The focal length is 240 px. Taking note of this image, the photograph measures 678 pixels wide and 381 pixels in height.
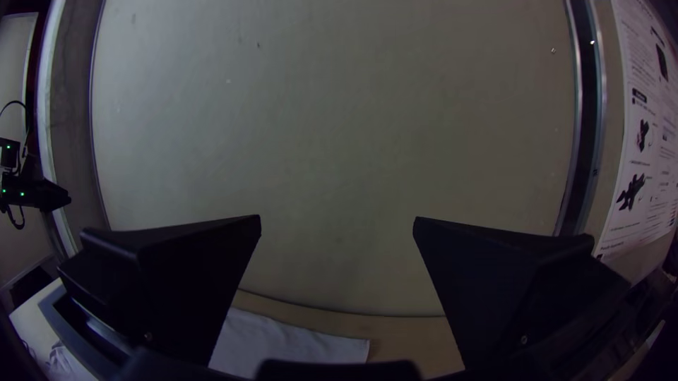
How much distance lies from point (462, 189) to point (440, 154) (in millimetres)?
80

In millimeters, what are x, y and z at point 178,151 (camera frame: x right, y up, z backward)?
(-385, 23, -496)

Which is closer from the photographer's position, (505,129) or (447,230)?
(447,230)

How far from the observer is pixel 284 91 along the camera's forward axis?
1.383 ft

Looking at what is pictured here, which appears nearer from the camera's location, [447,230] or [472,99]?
[447,230]

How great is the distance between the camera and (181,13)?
0.427 meters

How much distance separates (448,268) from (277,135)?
40.5cm

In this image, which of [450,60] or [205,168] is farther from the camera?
[205,168]

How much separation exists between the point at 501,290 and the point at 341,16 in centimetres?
44.0

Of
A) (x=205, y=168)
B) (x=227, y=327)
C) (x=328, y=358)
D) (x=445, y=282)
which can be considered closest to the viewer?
(x=445, y=282)

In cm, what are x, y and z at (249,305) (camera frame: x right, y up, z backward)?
(-20.3, -33.5, -46.2)

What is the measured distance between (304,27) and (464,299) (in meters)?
0.450

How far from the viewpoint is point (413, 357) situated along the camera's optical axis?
0.334 m

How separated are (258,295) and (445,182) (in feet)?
1.618

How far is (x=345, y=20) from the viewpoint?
0.376m

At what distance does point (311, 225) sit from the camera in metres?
0.463

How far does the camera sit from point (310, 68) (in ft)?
1.327

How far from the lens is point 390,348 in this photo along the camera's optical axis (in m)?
0.362

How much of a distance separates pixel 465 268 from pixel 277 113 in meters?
0.416

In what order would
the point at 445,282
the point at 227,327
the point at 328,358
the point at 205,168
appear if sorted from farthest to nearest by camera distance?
the point at 205,168 → the point at 227,327 → the point at 328,358 → the point at 445,282

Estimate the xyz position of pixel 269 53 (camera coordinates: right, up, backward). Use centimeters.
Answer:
(-12.8, 20.1, -41.3)

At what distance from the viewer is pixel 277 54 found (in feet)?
1.347

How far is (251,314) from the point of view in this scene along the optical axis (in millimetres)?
435
